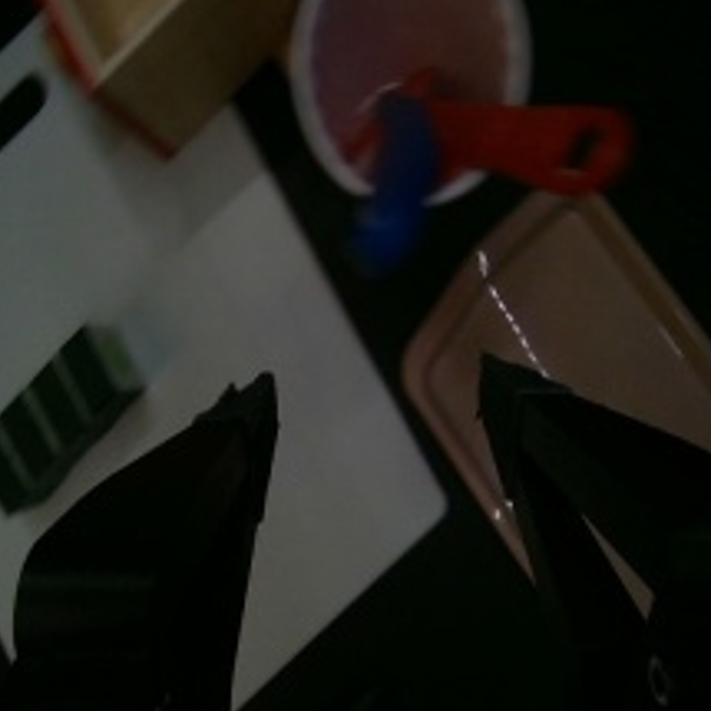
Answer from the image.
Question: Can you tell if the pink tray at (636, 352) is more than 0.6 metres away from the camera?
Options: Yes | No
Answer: No

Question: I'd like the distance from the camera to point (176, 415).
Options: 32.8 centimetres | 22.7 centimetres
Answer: 32.8 centimetres

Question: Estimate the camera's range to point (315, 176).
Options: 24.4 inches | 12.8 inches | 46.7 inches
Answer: 12.8 inches

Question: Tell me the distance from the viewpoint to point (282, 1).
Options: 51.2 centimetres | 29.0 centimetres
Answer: 29.0 centimetres

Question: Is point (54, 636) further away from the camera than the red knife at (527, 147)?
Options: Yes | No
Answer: No

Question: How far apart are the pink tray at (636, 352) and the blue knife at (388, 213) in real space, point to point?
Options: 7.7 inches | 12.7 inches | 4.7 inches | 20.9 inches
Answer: 7.7 inches

